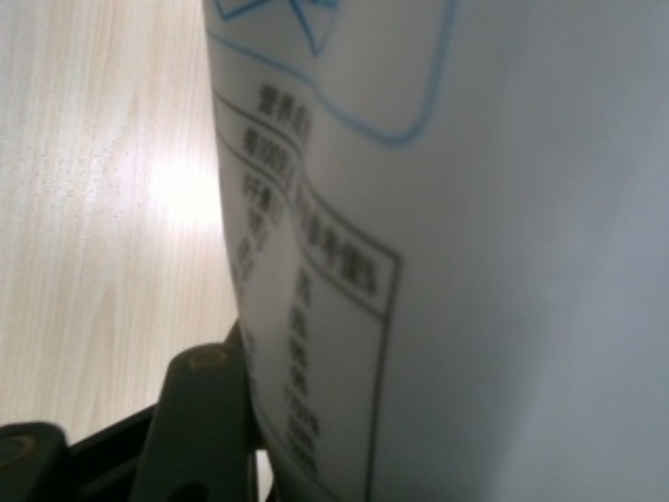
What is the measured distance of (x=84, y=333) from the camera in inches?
7.63

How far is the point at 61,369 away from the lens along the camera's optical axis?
18.3 cm

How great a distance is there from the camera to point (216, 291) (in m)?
0.32

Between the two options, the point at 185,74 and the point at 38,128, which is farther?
the point at 185,74

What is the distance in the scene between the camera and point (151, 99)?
223 millimetres

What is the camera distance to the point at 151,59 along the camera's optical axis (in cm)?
21.9

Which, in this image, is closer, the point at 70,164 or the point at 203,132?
the point at 70,164

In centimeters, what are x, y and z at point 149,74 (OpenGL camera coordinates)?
(-8.6, 8.3, -21.9)

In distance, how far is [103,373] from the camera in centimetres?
20.9

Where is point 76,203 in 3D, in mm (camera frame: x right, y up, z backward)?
(-99, 18, -182)

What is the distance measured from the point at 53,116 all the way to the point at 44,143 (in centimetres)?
1.0

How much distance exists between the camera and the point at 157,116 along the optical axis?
0.753 feet

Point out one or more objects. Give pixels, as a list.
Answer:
- carton (552, 260)

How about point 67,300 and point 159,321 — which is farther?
point 159,321

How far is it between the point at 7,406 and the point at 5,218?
0.06 meters

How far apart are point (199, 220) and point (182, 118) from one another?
6.2 centimetres

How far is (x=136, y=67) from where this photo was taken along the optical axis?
209mm
